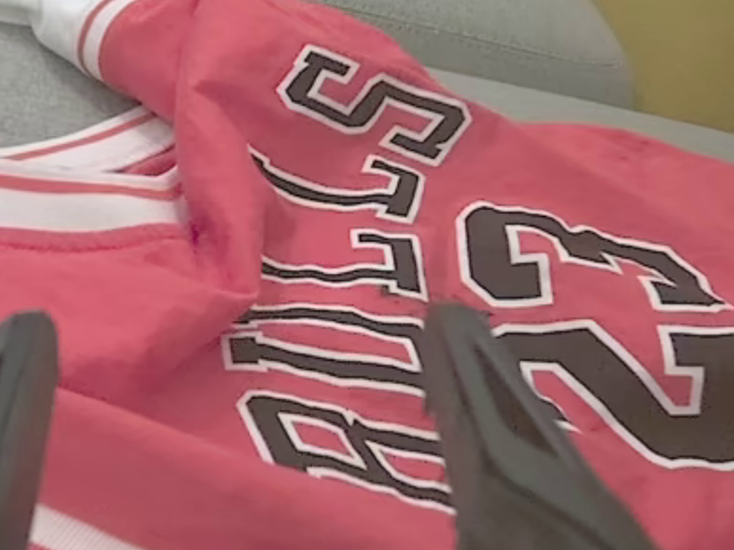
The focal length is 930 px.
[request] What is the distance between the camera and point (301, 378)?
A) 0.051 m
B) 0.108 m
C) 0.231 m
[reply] C) 0.231 m
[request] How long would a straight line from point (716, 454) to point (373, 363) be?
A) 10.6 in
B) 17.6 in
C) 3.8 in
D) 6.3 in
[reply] C) 3.8 in
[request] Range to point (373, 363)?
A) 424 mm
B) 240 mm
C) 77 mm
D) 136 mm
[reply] B) 240 mm
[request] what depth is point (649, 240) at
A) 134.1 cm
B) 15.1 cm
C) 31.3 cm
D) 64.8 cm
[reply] C) 31.3 cm
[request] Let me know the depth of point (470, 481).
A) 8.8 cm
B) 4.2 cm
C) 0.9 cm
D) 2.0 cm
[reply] A) 8.8 cm
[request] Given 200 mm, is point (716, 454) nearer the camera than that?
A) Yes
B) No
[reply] B) No
